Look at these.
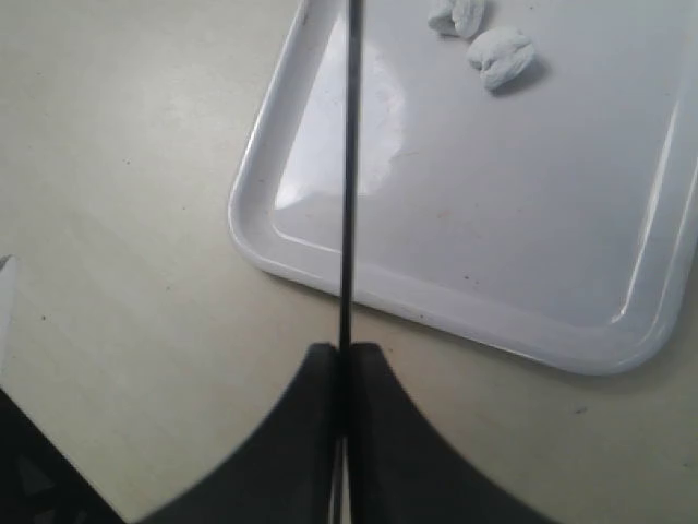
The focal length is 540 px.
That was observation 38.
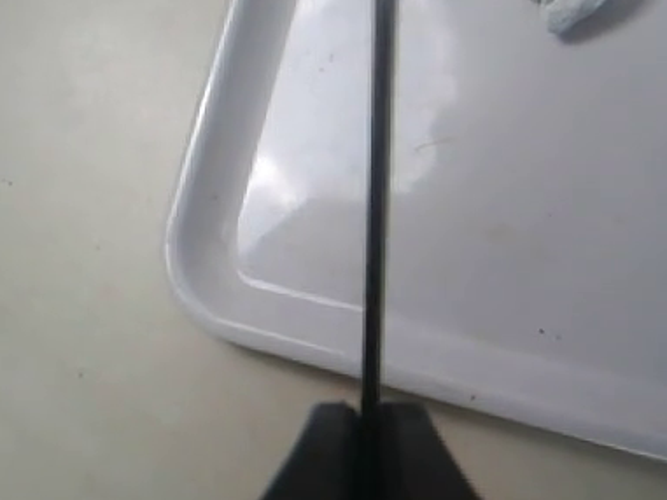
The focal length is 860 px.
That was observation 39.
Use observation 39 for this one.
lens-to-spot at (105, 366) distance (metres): 0.27
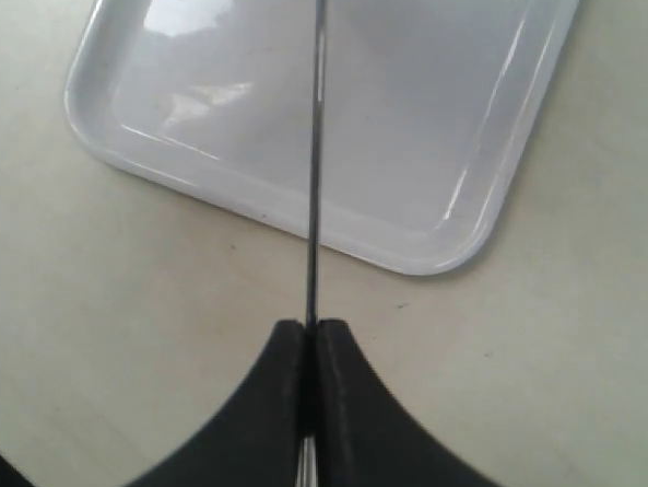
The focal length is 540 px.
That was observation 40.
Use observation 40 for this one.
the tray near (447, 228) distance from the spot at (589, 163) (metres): 0.06
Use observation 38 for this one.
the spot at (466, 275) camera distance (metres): 0.23
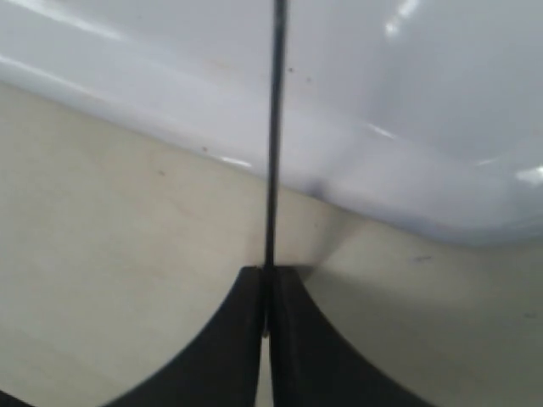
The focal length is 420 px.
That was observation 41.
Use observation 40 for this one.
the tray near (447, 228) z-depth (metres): 0.22
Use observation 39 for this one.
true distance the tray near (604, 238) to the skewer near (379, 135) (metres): 0.07
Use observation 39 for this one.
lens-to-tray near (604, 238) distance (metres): 0.22
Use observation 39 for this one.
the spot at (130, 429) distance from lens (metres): 0.26
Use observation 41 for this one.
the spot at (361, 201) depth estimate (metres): 0.10
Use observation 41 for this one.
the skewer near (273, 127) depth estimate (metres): 0.10
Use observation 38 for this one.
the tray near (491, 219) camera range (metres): 0.23
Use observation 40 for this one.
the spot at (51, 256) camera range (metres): 0.24
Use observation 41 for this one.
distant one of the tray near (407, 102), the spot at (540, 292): spot at (540, 292)
